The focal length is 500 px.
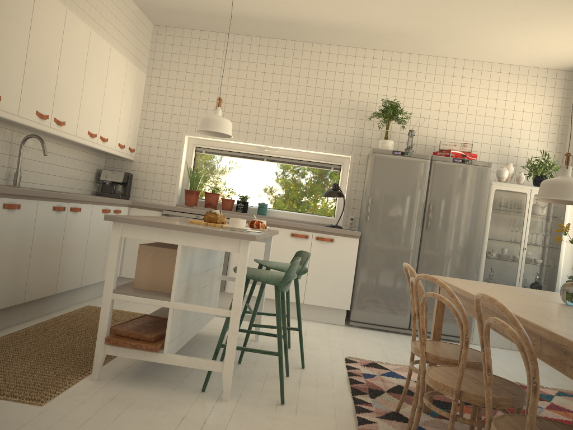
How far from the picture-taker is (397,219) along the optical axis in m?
4.79

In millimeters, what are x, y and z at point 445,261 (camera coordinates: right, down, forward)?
(1520, 483, 4756)

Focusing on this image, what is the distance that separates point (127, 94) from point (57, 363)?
3134mm

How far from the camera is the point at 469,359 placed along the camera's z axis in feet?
7.78

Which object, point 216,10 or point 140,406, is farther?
point 216,10

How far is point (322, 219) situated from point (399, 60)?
1901 mm

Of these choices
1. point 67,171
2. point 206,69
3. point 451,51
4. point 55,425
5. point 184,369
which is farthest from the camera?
point 206,69

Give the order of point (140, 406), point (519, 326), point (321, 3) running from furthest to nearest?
point (321, 3), point (140, 406), point (519, 326)

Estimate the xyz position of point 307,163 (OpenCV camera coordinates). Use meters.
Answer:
(0.24, -0.54, 5.56)

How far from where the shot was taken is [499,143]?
5254mm

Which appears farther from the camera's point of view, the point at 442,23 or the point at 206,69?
the point at 206,69

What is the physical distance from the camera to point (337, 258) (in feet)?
15.7

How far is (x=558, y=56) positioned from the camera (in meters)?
4.87

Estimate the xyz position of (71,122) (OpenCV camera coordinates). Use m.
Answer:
(-1.76, -0.73, 4.06)

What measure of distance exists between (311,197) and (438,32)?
2.11m

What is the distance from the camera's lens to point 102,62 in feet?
14.6

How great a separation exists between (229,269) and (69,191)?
174cm

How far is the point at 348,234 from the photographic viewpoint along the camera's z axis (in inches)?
189

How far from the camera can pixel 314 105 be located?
539 cm

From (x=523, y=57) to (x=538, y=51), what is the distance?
0.22m

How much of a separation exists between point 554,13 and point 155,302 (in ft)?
12.5

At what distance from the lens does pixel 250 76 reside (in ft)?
17.9

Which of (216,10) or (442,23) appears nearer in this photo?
(442,23)
